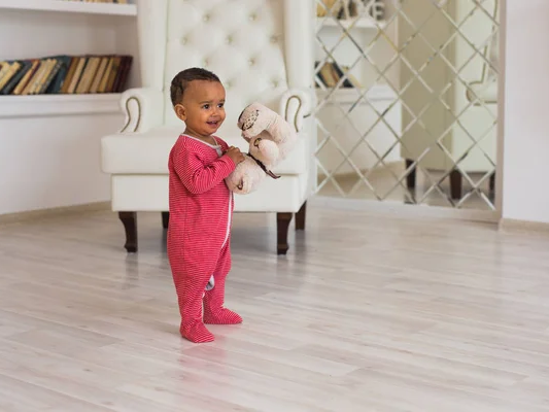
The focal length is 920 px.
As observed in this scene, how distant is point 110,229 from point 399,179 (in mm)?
1301

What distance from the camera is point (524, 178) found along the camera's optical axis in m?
3.62

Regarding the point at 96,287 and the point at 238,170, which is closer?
the point at 238,170

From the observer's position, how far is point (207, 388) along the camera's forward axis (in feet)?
6.01

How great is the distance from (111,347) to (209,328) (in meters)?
0.27

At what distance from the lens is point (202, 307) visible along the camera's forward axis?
2.30 meters

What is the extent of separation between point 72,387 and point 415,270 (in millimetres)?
1387

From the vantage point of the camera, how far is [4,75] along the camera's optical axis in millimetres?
4018

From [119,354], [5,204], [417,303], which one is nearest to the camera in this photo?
[119,354]

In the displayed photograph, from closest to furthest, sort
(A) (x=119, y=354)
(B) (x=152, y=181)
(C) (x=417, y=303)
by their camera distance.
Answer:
(A) (x=119, y=354), (C) (x=417, y=303), (B) (x=152, y=181)

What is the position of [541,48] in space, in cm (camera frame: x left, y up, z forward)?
(-101, 60, 350)

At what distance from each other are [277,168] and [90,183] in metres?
1.60

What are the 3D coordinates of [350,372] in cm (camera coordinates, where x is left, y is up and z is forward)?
(-16, -35, 192)

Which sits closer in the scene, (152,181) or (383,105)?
(152,181)

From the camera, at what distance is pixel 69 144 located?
14.2ft

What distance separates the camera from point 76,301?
260 cm

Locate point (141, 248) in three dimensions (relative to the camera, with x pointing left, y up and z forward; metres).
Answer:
(0.49, -0.16, 3.40)

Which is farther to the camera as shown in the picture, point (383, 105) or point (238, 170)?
point (383, 105)

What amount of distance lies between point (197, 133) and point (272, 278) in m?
0.81

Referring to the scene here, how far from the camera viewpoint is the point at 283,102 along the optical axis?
10.9 ft

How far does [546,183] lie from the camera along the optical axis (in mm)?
3558

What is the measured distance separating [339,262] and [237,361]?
1.11 metres

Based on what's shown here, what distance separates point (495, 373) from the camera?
1891mm
